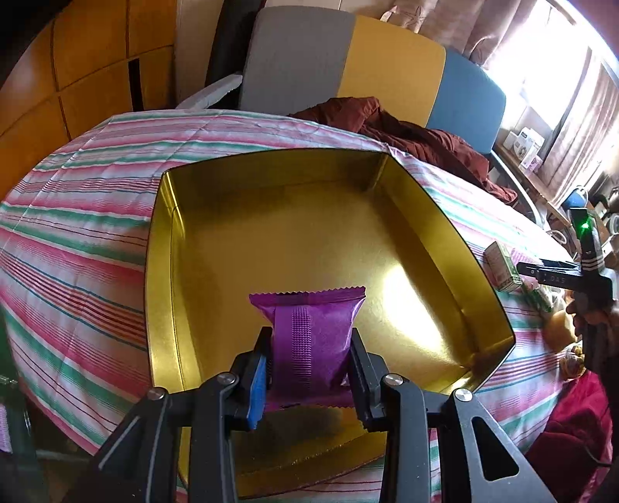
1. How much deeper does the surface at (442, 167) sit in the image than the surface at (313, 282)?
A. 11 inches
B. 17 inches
A.
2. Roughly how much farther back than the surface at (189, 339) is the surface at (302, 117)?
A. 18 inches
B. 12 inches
B.
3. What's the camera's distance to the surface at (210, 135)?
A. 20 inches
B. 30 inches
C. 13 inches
C.
